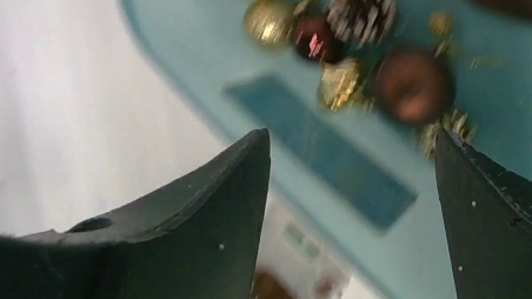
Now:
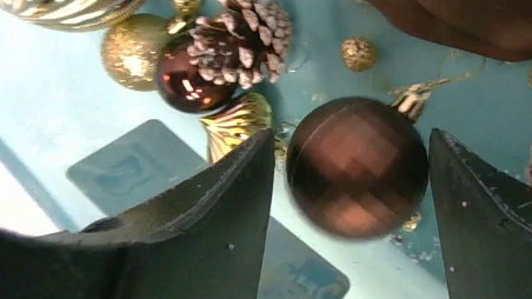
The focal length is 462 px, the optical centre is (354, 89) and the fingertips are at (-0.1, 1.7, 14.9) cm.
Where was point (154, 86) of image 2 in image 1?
[282, 45]
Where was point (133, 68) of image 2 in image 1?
[265, 32]
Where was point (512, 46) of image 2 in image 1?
out of view
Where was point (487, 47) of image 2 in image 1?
out of view
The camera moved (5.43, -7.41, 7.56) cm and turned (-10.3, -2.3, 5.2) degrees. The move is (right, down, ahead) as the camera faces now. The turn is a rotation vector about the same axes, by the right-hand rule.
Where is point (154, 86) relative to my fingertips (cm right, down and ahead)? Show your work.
Match in image 1: (282, 45)
Lens distortion: small
With the camera's turn undone = (282, 45) rotated by (10.3, 2.3, -5.2) degrees = (291, -34)
Disparity in x = 291 - 154 = 137 px
Pixels from centre = 291 - 354 = -63 px
Depth = (focal length * move right - pixels from centre * move ahead) / disparity = (462 * 5.43 - (-63) * 7.56) / 137 = (2508.66 - (-476.28)) / 137 = 2984.94 / 137 = 21.8 cm
Right of the camera = (x - centre x) * depth / focal length = (154 - 354) * 21.8 / 462 = -9.4 cm
Down from the camera = (y - centre y) * depth / focal length = (86 - 89) * 21.8 / 462 = -0.1 cm
From the fingertips = (right, down, depth) - fingertips = (-9.4, -0.1, 21.8) - (-0.1, 1.7, 14.9) = (-9.3, -1.8, 6.9) cm
Between the fingers? no
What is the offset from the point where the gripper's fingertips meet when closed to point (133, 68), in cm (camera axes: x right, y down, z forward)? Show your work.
Match in image 1: (265, 32)
Lens distortion: small
With the camera's turn undone = (265, 32) rotated by (10.3, 2.3, -5.2) degrees = (272, -46)
Disparity in x = 272 - 133 = 139 px
Pixels from centre = 272 - 354 = -82 px
Depth = (focal length * move right - pixels from centre * move ahead) / disparity = (462 * 5.43 - (-82) * 7.56) / 139 = (2508.66 - (-619.92)) / 139 = 3128.58 / 139 = 22.5 cm
Right of the camera = (x - centre x) * depth / focal length = (133 - 354) * 22.5 / 462 = -10.8 cm
Down from the camera = (y - centre y) * depth / focal length = (68 - 89) * 22.5 / 462 = -1.0 cm
From the fingertips = (right, down, depth) - fingertips = (-10.8, -1.0, 22.5) - (-0.1, 1.7, 14.9) = (-10.7, -2.7, 7.6) cm
Between the fingers? no
